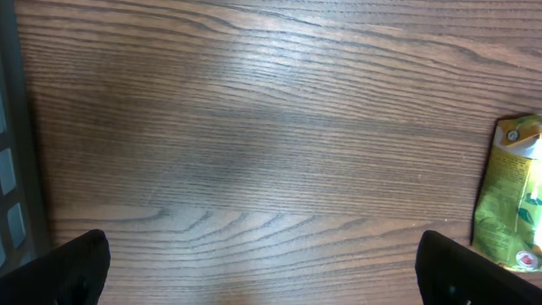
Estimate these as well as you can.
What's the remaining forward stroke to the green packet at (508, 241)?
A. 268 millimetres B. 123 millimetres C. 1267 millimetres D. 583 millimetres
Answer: B
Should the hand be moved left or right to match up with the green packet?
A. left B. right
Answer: B
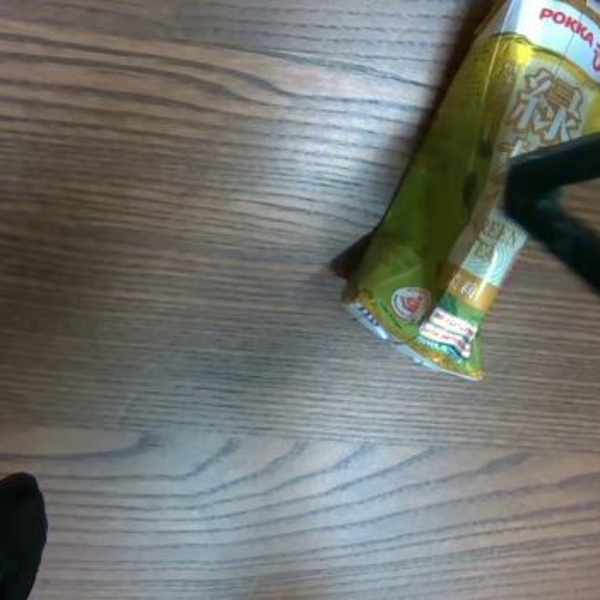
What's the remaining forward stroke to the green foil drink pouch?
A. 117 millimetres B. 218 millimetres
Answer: A
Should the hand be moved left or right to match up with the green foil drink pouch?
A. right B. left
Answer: A
